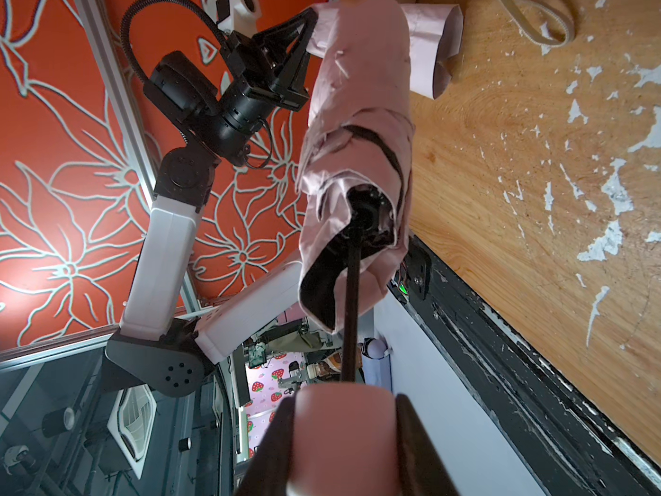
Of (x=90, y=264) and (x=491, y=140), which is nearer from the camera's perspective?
(x=491, y=140)

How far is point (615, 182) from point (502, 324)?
0.573 feet

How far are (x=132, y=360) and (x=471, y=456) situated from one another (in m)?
0.461

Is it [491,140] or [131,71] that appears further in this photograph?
[131,71]

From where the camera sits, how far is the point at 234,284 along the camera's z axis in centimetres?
85.4

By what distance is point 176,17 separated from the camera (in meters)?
0.567

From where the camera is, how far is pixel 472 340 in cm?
38.1

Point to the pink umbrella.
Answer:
[356,151]

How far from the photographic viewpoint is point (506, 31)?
239 mm

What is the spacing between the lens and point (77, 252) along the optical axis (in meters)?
0.709

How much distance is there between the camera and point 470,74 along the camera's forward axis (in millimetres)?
288

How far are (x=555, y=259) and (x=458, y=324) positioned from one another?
0.182m

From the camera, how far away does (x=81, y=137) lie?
0.615 meters

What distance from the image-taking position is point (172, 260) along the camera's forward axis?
0.424 metres

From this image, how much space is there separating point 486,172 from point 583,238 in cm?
10.6

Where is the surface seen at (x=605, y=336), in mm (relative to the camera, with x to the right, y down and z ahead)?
(192, 57, 215)

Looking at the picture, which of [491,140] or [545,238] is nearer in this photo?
[545,238]

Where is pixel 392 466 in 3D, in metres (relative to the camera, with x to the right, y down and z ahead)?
(0.014, 0.045, 0.073)
